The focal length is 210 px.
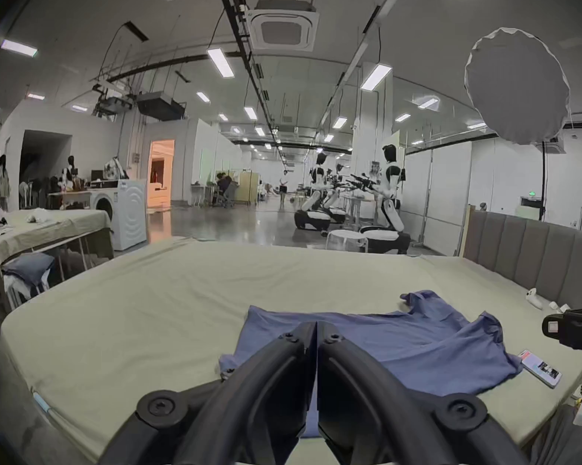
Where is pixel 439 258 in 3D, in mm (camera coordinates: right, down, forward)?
(933, 168, 1109)

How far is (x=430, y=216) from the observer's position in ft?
10.062

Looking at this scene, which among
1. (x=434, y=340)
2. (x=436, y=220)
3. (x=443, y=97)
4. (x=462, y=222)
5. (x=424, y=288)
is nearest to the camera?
(x=434, y=340)

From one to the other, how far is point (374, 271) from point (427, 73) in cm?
764.8

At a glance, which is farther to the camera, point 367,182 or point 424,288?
point 367,182

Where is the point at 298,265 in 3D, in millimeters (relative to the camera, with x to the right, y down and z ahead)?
(31, 143, 914)

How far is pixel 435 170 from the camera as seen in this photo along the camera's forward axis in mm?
2903

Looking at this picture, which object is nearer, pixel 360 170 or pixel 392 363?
pixel 392 363

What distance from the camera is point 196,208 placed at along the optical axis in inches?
268.88

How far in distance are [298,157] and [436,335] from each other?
8611mm

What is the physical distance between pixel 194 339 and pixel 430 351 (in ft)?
1.694

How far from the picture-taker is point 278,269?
32.97 inches

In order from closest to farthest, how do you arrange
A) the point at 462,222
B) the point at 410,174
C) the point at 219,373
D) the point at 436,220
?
the point at 219,373 < the point at 462,222 < the point at 436,220 < the point at 410,174

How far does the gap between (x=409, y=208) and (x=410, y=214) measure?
143mm

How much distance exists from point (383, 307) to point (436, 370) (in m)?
0.285

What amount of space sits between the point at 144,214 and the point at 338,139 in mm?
8116

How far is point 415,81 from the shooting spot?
534.7 centimetres

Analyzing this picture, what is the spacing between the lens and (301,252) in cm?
111.0

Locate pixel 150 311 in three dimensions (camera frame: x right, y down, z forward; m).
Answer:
(-0.373, 0.203, 0.452)

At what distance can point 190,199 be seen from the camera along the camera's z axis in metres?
6.880

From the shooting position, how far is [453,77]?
4.131m

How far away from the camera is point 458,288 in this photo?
0.670 m

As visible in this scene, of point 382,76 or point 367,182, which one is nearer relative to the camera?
point 367,182
